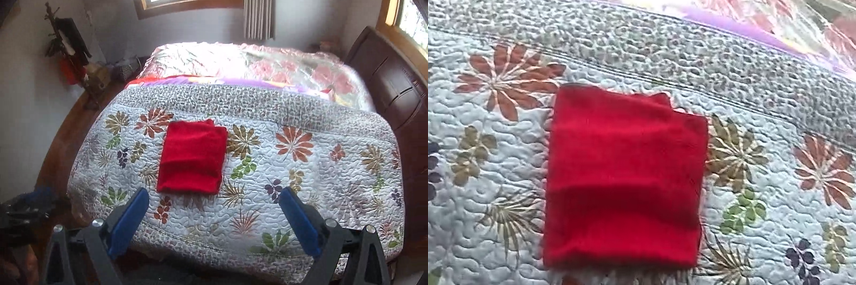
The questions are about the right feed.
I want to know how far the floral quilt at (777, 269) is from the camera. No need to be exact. 30 cm
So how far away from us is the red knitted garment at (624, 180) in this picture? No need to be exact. 28 cm
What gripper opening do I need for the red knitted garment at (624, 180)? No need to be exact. 12 cm
